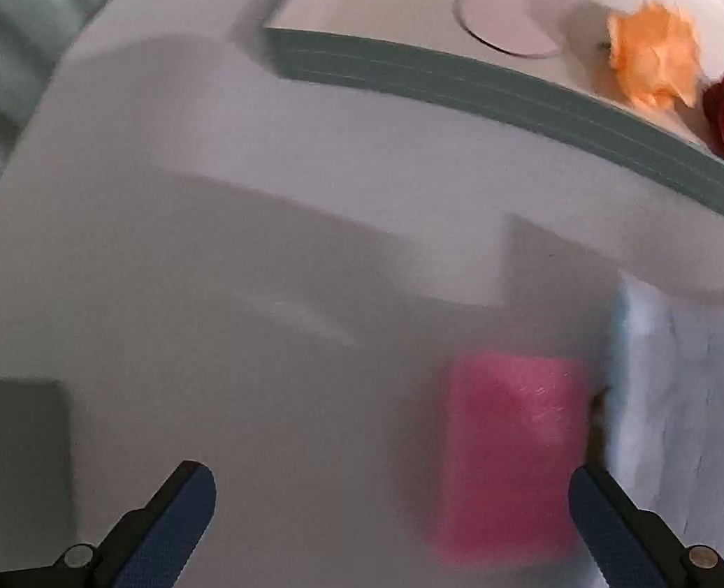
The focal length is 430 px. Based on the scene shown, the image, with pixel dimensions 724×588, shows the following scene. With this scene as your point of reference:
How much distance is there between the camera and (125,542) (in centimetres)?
6.4

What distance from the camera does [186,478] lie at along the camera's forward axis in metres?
0.09

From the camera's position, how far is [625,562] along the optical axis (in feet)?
0.21

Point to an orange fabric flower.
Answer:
(653, 53)

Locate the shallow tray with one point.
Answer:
(458,74)

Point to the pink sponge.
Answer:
[510, 458]

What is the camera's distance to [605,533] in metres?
0.07
